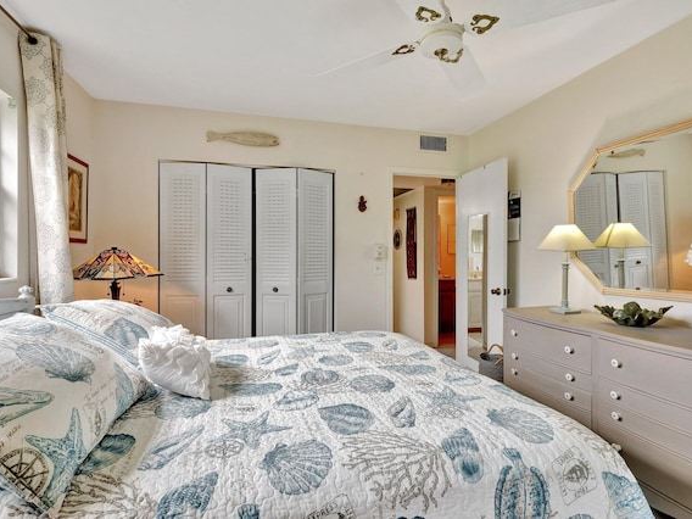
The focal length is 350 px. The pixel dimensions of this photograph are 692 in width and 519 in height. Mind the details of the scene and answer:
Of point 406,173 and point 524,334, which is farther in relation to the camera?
point 406,173

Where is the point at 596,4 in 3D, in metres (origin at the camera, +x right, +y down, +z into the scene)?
(0.97, -0.99, 1.35)

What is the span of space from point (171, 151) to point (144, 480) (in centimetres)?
291

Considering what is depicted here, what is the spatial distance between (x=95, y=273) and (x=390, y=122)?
2.75m

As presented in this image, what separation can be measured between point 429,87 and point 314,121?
46.9 inches

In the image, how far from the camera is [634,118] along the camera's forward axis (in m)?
2.15

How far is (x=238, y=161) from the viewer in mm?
3224

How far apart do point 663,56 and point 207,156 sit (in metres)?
3.28

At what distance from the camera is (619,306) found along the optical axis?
87.9 inches

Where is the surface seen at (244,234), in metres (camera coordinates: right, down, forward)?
(-0.93, -0.23, 3.21)

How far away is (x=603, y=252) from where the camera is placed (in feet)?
7.55

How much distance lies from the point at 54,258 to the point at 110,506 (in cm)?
190

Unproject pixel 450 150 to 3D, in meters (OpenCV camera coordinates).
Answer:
(1.12, -1.17, 3.76)

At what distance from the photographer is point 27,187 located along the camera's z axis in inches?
80.1

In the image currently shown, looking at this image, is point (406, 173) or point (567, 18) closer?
point (567, 18)

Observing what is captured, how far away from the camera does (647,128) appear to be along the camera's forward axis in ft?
6.82

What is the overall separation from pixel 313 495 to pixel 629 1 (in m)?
2.55

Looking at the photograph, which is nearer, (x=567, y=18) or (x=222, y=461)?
(x=222, y=461)

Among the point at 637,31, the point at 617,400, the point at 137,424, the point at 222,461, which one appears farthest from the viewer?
the point at 637,31

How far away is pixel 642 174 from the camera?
209cm

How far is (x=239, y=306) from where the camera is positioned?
3.20 m

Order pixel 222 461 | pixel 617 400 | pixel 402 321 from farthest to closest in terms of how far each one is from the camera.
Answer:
pixel 402 321
pixel 617 400
pixel 222 461

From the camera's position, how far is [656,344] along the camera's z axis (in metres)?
1.50
